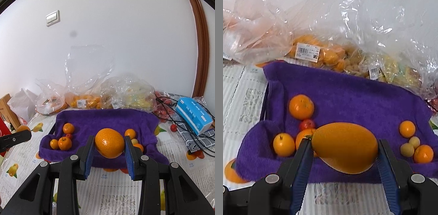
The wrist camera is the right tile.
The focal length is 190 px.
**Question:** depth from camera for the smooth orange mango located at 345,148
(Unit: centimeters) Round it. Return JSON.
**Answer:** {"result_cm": 11}

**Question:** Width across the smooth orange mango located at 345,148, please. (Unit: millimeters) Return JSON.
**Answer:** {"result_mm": 42}

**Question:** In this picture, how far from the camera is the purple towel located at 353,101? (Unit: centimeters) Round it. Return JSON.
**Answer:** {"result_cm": 39}

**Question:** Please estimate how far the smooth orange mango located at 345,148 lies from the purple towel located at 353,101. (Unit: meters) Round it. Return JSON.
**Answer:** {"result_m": 0.28}

